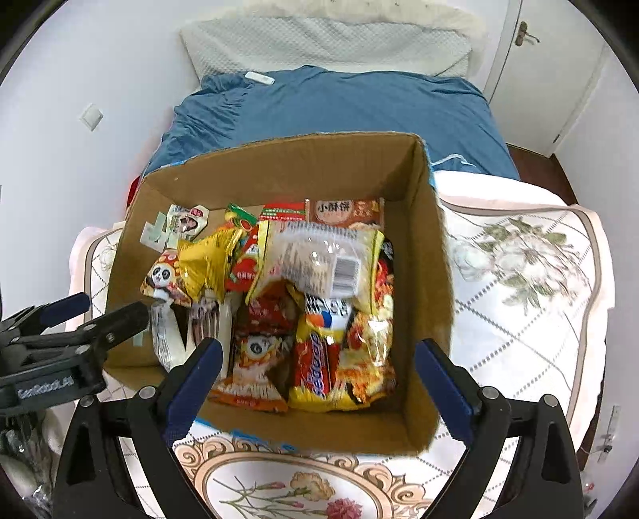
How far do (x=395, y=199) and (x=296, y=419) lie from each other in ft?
0.829

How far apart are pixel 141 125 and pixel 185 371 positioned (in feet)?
3.773

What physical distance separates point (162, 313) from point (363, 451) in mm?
243

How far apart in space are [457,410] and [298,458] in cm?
24.7

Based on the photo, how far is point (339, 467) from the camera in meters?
0.220

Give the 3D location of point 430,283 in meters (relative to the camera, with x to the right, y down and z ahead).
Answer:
(0.087, 0.009, 0.175)

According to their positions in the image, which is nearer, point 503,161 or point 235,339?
point 235,339

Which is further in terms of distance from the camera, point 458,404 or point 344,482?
point 344,482

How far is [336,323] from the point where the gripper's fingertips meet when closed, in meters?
0.086

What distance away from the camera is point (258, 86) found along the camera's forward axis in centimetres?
91.7

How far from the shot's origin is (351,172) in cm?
23.6

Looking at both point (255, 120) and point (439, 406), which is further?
point (255, 120)

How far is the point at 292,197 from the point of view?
0.948 ft

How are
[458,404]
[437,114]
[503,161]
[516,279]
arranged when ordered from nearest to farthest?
1. [458,404]
2. [516,279]
3. [503,161]
4. [437,114]

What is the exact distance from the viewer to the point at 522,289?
0.176m

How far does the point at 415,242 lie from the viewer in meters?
0.228

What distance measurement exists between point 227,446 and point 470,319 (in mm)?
318

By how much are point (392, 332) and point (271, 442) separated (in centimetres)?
14.8

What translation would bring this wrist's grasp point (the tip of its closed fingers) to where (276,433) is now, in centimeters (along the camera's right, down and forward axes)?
(-3.1, 8.2, 2.3)

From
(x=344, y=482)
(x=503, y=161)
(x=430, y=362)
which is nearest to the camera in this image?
(x=430, y=362)

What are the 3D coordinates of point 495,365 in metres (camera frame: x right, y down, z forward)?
(0.168, 0.088, 0.176)

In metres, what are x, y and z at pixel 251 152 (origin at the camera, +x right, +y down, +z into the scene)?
(-0.063, -0.116, 0.215)

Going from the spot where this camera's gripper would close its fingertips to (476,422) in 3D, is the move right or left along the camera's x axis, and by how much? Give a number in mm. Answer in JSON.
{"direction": "right", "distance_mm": 53}

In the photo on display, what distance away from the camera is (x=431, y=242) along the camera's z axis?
176mm

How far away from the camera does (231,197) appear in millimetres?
296

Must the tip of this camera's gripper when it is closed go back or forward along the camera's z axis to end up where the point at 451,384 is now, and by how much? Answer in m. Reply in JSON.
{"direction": "back", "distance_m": 0.053}

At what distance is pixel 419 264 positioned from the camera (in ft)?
0.676
